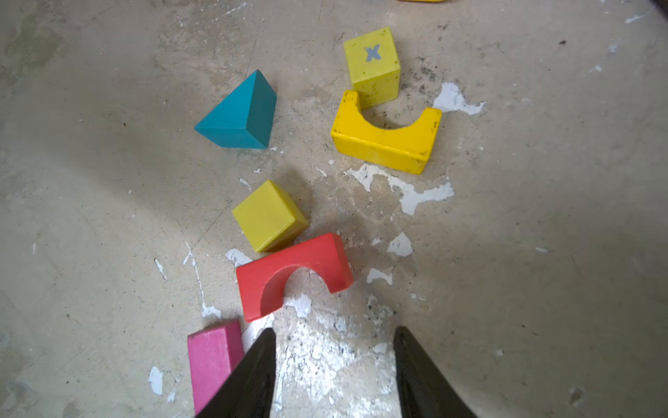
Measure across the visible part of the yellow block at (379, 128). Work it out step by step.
Physical span ≈ 5.7 cm
Edges: (336, 117), (433, 143)
Span in the image = √((433 − 336)² + (143 − 117)²) = 100 px
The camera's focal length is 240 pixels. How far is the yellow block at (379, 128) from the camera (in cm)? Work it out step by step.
Depth = focal length × physical span / span in the image = 240 × 5.7 / 100 = 13.7 cm
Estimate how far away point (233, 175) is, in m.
0.180
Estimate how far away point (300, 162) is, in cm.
17.1
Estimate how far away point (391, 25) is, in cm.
17.5
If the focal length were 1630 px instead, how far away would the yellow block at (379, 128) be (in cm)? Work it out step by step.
Depth = focal length × physical span / span in the image = 1630 × 5.7 / 100 = 92.9 cm
